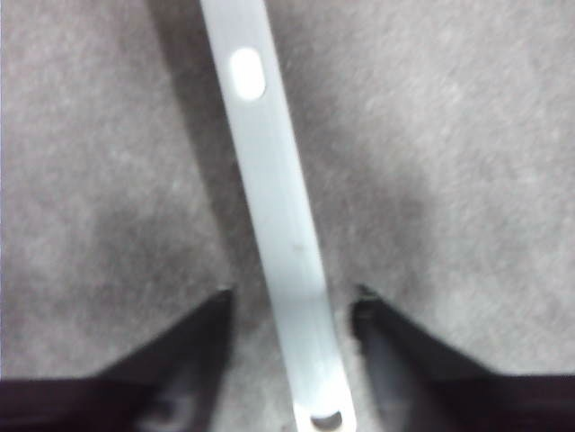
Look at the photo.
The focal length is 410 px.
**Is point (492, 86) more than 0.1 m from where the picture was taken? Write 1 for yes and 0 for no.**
1

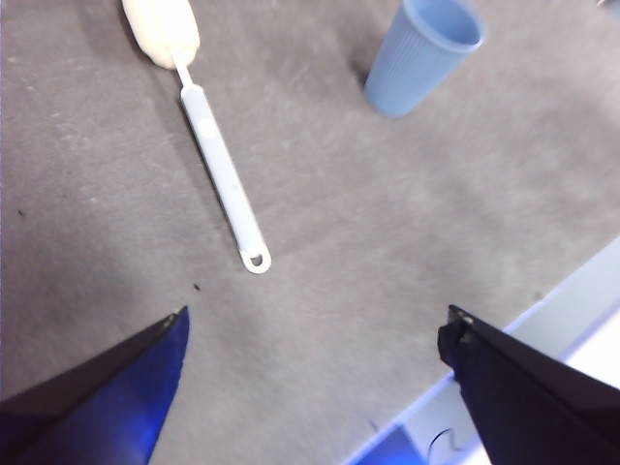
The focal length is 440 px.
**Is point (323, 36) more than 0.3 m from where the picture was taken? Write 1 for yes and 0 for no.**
1

